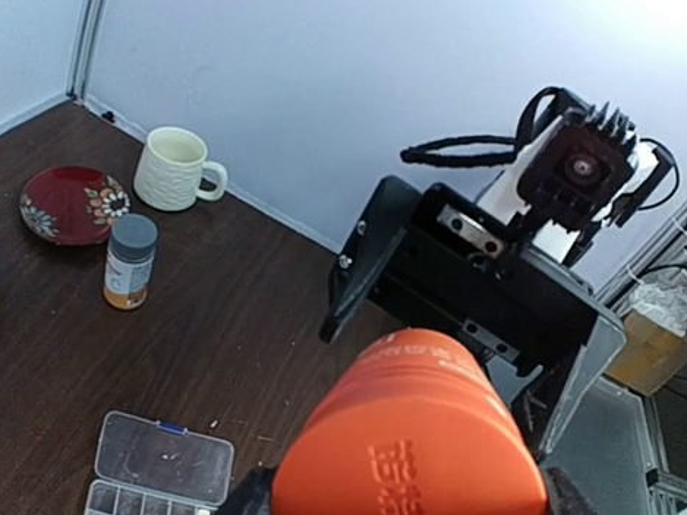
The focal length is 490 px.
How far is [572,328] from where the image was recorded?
0.21 m

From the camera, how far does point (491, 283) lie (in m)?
0.23

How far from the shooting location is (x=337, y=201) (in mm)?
809

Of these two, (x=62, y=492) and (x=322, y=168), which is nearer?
(x=62, y=492)

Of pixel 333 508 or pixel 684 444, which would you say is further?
pixel 684 444

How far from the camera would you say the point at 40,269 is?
20.76 inches

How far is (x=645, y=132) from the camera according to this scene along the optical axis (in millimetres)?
603

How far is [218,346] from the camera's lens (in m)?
0.57

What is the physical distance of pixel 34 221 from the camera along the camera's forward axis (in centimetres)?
55.2

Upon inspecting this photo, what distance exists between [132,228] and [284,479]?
1.541ft

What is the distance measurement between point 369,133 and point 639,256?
0.48 m

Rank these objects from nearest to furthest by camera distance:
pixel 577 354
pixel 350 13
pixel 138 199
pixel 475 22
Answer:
pixel 577 354 < pixel 475 22 < pixel 350 13 < pixel 138 199

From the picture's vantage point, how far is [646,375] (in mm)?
827

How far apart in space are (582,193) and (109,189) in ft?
2.10

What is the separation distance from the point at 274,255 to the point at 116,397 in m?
0.33

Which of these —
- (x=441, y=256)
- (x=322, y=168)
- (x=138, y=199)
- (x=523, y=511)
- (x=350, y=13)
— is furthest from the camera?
(x=322, y=168)

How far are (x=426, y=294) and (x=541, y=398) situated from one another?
0.08 metres

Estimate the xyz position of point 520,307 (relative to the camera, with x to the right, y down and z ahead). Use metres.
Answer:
(0.085, 0.025, 0.226)

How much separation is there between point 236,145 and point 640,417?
912 mm

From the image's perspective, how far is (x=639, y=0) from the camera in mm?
506

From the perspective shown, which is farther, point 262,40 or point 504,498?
point 262,40

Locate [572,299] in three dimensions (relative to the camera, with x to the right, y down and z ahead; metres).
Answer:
(0.104, 0.020, 0.208)

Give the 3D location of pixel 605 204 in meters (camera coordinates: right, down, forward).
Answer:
(0.108, -0.022, 0.183)
